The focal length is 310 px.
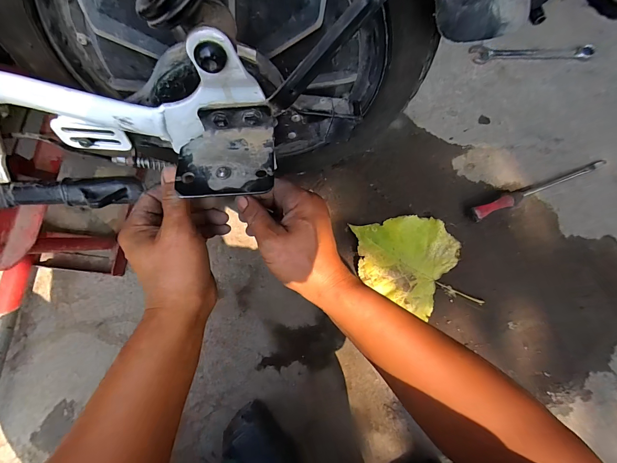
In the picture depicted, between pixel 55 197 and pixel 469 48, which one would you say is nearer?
pixel 55 197

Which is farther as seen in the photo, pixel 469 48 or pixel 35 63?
pixel 469 48

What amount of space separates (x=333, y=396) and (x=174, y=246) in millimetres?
389

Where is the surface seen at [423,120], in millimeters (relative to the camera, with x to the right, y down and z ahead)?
(227, -219, 607)

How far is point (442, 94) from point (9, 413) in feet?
3.174

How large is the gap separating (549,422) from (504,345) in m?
0.317

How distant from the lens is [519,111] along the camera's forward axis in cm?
60.8

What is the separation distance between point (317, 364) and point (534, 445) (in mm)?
329

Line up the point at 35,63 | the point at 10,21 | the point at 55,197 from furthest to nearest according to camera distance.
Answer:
the point at 55,197, the point at 35,63, the point at 10,21

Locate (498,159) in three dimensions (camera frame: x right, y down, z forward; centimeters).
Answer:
(36.2, -13.7, 58.7)

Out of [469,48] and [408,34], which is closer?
[408,34]

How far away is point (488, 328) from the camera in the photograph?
20.77 inches

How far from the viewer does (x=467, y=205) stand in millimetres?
562

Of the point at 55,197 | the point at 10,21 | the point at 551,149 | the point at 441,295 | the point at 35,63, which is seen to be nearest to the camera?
the point at 10,21

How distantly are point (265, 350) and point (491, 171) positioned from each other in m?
0.530

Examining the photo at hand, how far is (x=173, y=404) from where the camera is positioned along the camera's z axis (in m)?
0.251

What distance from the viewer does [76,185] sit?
0.309 meters

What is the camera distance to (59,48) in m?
0.244

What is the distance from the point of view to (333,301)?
275 mm

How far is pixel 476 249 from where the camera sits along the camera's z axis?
54.9cm

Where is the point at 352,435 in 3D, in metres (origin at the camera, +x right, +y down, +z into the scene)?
(0.070, 0.326, 0.490)

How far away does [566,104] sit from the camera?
1.962 ft

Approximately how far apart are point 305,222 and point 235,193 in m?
0.088
